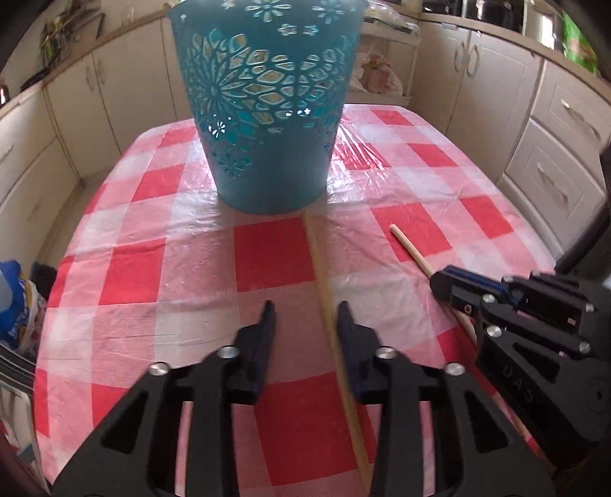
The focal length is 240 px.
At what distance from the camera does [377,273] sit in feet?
0.490

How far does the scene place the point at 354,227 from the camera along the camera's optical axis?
0.572 ft

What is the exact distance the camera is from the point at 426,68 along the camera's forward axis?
70.1 centimetres

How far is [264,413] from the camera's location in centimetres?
9.4

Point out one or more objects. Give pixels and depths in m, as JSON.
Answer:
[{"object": "teal cut-out bucket", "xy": [267, 115], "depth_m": 0.112}]

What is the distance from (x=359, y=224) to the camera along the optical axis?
0.177 meters

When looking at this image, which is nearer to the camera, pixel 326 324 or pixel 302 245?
pixel 326 324

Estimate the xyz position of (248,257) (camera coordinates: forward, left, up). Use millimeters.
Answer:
(154, 37, -6)

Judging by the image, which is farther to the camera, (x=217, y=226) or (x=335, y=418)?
(x=217, y=226)

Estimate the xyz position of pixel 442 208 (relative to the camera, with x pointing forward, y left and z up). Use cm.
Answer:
(19.3, -13.1, 3.8)

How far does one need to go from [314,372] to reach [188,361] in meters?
0.069

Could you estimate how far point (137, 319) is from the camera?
0.388ft

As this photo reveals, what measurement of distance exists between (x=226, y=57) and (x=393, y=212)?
16.7 cm

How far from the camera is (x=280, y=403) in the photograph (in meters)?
0.098

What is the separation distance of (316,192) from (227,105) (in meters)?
0.101

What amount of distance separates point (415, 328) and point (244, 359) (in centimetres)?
10.0

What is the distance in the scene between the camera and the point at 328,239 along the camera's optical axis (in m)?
0.166

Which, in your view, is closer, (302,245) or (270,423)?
(270,423)
